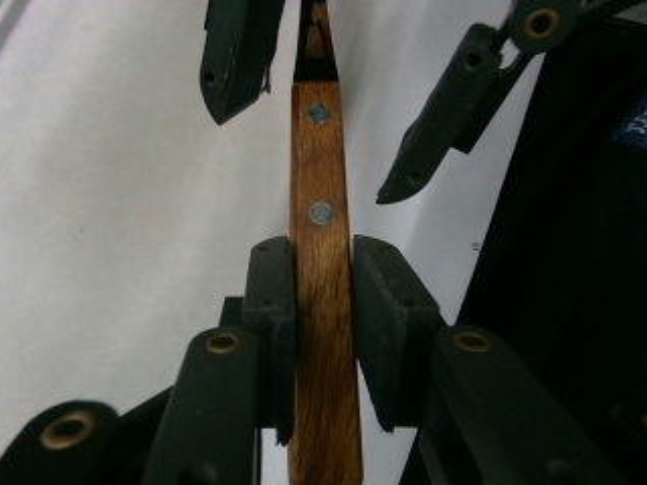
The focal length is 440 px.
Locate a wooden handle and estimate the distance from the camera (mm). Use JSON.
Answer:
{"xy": [320, 172], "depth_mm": 91}

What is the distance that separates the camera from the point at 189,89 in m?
0.178

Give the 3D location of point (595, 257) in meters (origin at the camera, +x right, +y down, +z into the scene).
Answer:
(0.104, 0.006, 0.177)

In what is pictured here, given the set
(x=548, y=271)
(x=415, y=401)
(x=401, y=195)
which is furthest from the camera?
(x=548, y=271)

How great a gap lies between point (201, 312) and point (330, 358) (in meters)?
0.089

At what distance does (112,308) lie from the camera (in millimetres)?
157

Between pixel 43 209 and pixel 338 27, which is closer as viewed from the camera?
pixel 43 209

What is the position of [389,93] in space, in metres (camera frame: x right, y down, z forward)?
(0.026, -0.060, 0.179)

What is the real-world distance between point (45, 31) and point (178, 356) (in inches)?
6.10

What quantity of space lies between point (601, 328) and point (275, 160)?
13.7 centimetres

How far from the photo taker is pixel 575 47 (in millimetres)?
202

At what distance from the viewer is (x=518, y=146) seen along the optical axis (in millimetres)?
181

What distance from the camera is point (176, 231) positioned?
16.4 centimetres

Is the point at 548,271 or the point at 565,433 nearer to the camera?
the point at 565,433

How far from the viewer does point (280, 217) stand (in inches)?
6.56

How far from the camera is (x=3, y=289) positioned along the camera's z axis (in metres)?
0.157

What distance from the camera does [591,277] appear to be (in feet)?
0.579

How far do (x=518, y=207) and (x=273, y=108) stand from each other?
0.104 meters
